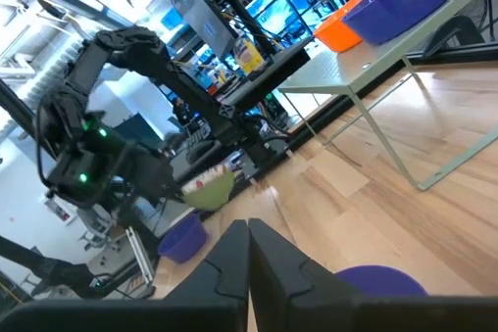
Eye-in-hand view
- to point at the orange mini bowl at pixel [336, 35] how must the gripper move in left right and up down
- Right by 16 centimeters, up by 9 centimeters
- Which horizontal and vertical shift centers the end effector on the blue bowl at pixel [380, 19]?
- Right by 17 centimeters, up by 10 centimeters
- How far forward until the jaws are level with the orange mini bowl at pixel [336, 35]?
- Around 41 centimeters
